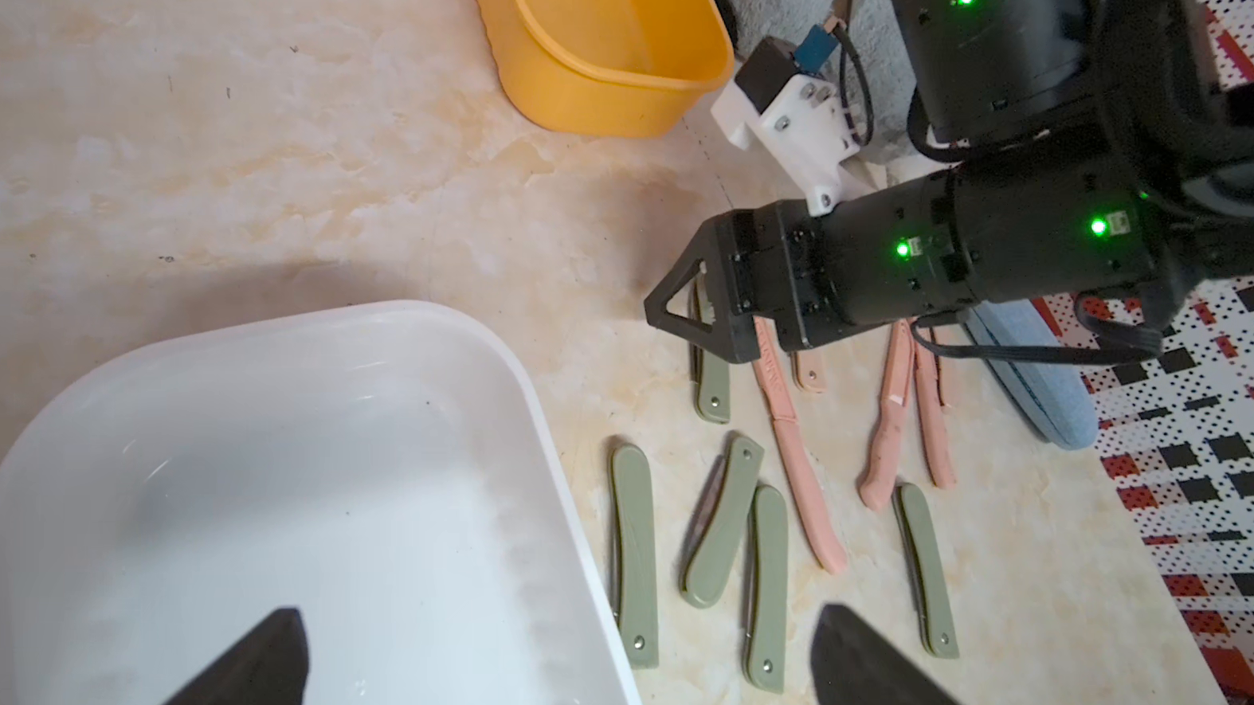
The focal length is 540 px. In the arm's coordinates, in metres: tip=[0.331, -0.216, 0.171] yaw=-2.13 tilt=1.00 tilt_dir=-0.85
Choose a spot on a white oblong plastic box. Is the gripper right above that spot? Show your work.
White oblong plastic box: at (318, 464)
Spot straight below the gripper: (403, 627)
Offset right in the image ≈ -0.043 m
Offset up in the image ≈ 0.060 m
Image right, in the arm's axes = (cos(yaw), sin(yaw)) = (cos(-2.13), sin(-2.13)) = (-0.531, -0.848)
Image up, in the arm's axes = (-sin(yaw), cos(yaw)) = (0.848, -0.531)
Move = offset right × image right + offset up × image up = -0.043 × (-0.531, -0.848) + 0.060 × (0.848, -0.531) = (0.074, 0.005) m
New position = tip + move = (0.331, -0.216) + (0.074, 0.005) = (0.405, -0.211) m
Distance to move = √(0.074² + 0.005²) = 0.074 m
Lined up (within 0.02 m)? 0.074 ≥ 0.02, so no
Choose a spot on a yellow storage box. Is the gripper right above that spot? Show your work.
Yellow storage box: at (605, 29)
Spot straight below the gripper: (403, 627)
Offset right in the image ≈ 0.107 m
Offset up in the image ≈ 0.394 m
Image right, in the arm's axes = (cos(yaw), sin(yaw)) = (cos(-2.13), sin(-2.13)) = (-0.531, -0.848)
Image up, in the arm's axes = (-sin(yaw), cos(yaw)) = (0.848, -0.531)
Move = offset right × image right + offset up × image up = 0.107 × (-0.531, -0.848) + 0.394 × (0.848, -0.531) = (0.277, -0.300) m
New position = tip + move = (0.331, -0.216) + (0.277, -0.300) = (0.608, -0.516) m
Distance to move = √(0.277² + (-0.300)²) = 0.408 m
Lined up (within 0.02 m)? 0.408 ≥ 0.02, so no
